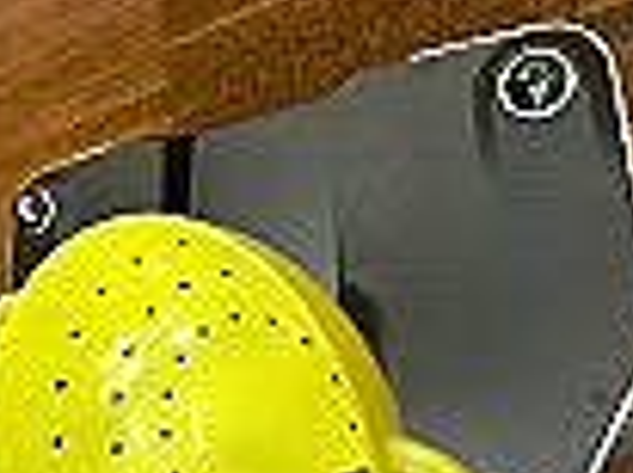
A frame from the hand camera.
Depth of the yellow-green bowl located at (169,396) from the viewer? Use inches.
Maybe 6.7 inches.
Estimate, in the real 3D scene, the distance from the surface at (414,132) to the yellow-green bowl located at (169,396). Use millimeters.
Approximately 341 millimeters.
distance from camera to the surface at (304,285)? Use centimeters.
Looks like 13.4 centimeters.
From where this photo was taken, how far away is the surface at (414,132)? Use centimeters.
45.8 centimeters.
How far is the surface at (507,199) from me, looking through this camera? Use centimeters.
About 41.6 centimeters.
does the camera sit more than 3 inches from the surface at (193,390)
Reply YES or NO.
YES
